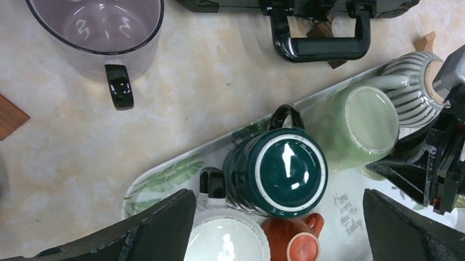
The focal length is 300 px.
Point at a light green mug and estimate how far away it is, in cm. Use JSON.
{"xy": [352, 125], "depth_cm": 29.2}
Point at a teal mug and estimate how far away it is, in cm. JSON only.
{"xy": [276, 166], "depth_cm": 26.0}
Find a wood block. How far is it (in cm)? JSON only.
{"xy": [5, 117], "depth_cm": 24.9}
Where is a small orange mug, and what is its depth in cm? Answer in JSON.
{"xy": [291, 233], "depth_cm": 29.8}
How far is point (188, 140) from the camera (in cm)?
31.8
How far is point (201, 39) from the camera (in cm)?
33.1
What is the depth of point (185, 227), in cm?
13.6
